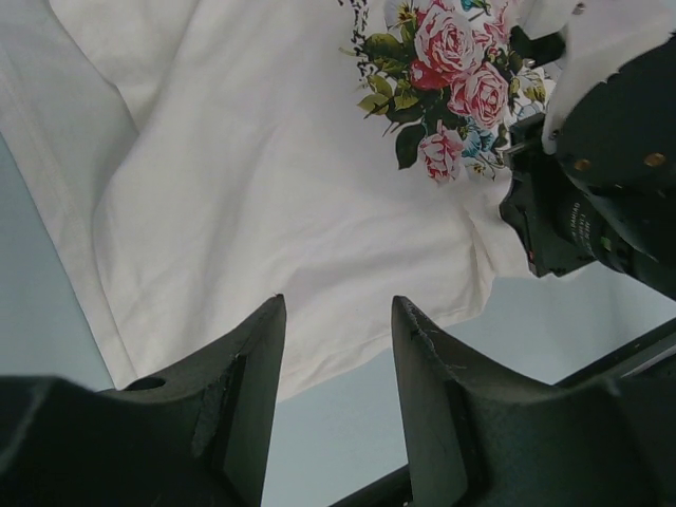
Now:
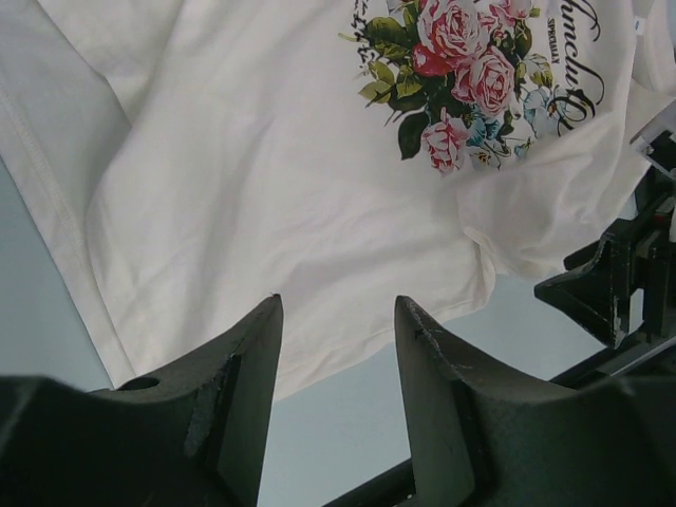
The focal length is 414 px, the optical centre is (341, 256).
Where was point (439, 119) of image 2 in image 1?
[436, 131]
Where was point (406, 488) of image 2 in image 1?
[402, 496]
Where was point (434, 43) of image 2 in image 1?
[431, 59]
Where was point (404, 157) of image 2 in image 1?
[401, 167]
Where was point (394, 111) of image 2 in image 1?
[392, 122]
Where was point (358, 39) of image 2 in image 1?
[358, 54]
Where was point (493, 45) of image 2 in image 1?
[488, 62]
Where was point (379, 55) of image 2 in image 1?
[378, 69]
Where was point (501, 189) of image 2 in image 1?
[496, 199]
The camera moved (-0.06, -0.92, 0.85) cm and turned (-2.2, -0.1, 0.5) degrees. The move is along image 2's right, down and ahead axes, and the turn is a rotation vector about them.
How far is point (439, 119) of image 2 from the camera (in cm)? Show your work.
In image 1: (436, 131)
Lens distortion: small
Without the rotation = (436, 131) rotated by (2.2, 0.1, -0.5) degrees = (437, 113)
Disparity in y = 113 - 119 = -6 px, too small to triangulate
Estimated depth ≈ 37.5 cm
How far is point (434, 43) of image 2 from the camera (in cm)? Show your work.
In image 1: (431, 59)
Lens distortion: small
Without the rotation = (431, 59) rotated by (2.2, 0.1, -0.5) degrees = (432, 38)
Disparity in y = 38 - 43 = -5 px, too small to triangulate
Estimated depth ≈ 36.4 cm
